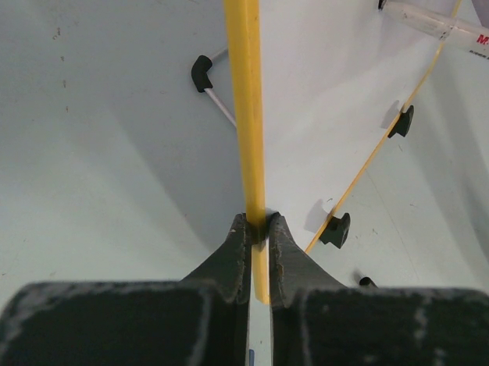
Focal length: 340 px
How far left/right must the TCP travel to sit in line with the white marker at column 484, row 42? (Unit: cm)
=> Around 8.6 cm to the right.
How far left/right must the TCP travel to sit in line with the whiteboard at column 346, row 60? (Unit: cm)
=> Around 3.4 cm to the right.
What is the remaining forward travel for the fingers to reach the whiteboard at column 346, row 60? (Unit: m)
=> 0.043 m in the pointing direction.
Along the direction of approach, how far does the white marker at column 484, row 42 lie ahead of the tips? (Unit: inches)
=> Around 1.7 in to go.
